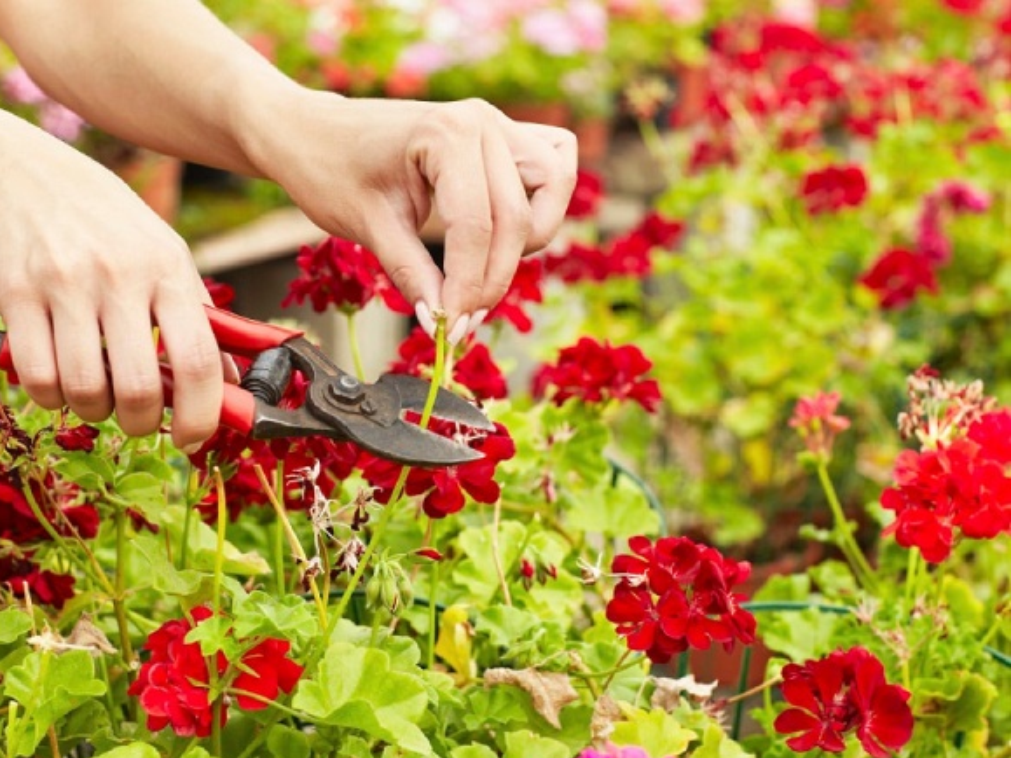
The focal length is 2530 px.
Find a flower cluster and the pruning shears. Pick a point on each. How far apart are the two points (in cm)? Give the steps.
Flower cluster: at (191, 678), depth ≈ 97.8 cm
Pruning shears: at (322, 397), depth ≈ 98.9 cm
Difference across the image ≈ 12.0 cm
Depth difference = 98.9 - 97.8 = 1.1 cm
Total distance = √(difference across the image² + depth difference²) = √(12.0² + 1.1²) = 12.1 cm
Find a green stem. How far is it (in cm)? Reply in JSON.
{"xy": [390, 500], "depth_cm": 101.9}
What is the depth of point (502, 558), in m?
1.209
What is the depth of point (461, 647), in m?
1.145
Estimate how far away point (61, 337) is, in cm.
88.5
